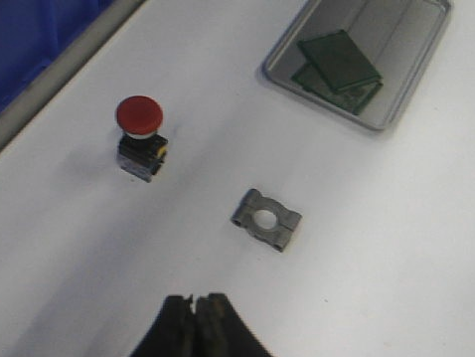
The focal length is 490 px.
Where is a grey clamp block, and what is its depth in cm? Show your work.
Pixel: (267, 220)
Opposite edges: (239, 203), (292, 234)
Apparent size = sqrt((292 - 239)**2 + (234 - 203)**2) = 61 px
Actual size ~ 5.3 cm
Distance = focal length * actual size / apparent size = 490 * 5.3 / 61 = 42.6 cm
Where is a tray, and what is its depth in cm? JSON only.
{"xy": [396, 34], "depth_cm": 56.3}
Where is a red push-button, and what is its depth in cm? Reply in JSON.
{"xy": [140, 129], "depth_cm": 39.1}
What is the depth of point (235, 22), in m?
0.56
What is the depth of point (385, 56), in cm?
54.6
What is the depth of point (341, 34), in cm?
55.6
